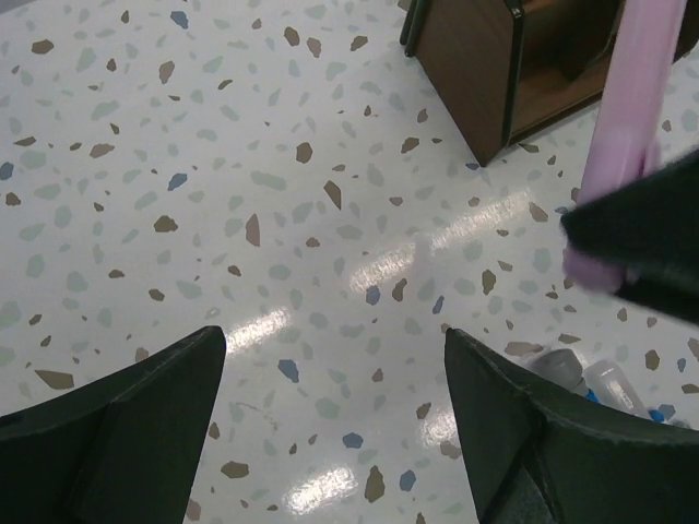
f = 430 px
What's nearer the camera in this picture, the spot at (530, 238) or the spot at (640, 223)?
spot at (640, 223)
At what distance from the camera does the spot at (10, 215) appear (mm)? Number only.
351
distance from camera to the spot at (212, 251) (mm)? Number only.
350
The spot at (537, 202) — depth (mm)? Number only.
362
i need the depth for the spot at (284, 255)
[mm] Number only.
351
